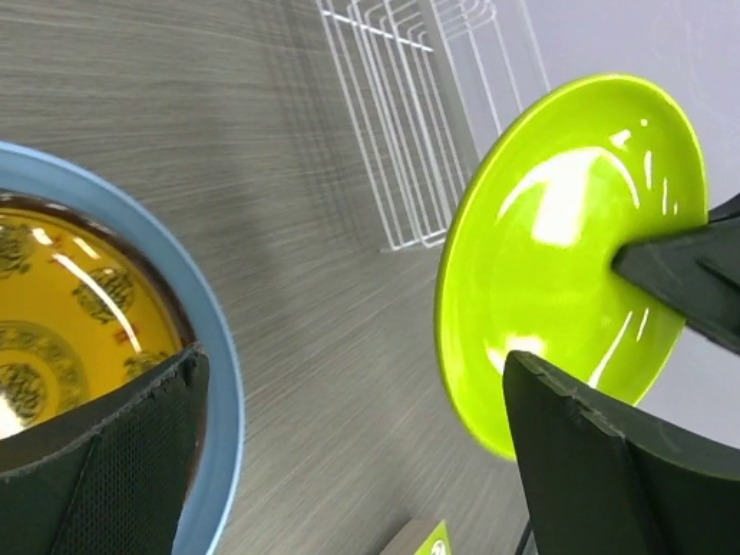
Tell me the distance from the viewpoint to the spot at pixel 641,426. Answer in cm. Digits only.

9.1

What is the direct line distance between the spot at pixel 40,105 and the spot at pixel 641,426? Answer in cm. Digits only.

27.1

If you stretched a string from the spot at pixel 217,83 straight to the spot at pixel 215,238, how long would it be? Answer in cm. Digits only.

10.4

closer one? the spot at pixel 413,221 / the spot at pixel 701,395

spot at pixel 413,221

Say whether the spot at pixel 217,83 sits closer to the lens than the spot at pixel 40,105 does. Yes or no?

no

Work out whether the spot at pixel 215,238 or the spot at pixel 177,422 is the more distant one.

spot at pixel 215,238

